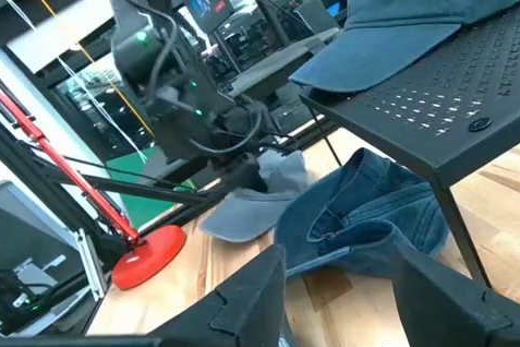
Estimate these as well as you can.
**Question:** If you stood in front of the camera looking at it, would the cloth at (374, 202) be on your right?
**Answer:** no

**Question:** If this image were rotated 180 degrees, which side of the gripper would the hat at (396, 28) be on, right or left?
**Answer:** left

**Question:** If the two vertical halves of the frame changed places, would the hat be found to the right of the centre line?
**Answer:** no

